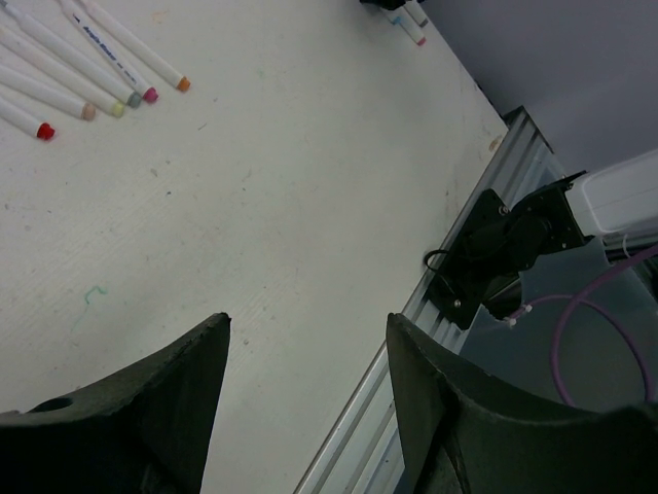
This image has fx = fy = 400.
1. What forward advance puts the fingertips level with the red cap at x=46, y=131?
17.7 cm
2. so is the red cap at x=46, y=131 left of the tool tip or what
Write 1 for yes and 0 for no.
1
